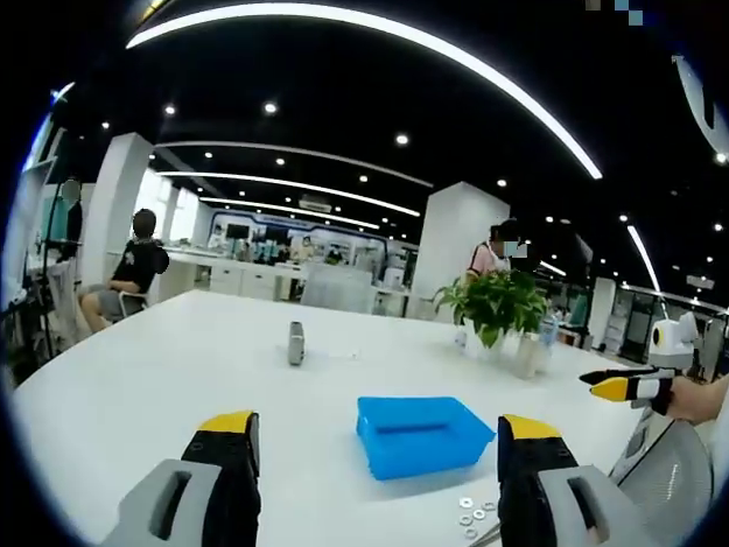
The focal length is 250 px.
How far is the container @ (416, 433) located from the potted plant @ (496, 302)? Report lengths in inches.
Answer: About 19.2 in, straight-line.
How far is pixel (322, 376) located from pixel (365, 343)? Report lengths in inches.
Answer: About 11.4 in, straight-line.
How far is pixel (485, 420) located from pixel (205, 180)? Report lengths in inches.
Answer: About 244.1 in, straight-line.
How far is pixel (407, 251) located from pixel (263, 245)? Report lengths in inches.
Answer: About 118.9 in, straight-line.
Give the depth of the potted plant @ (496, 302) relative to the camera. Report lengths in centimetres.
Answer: Close to 65.0 cm.
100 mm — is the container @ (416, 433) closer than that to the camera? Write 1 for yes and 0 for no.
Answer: 0
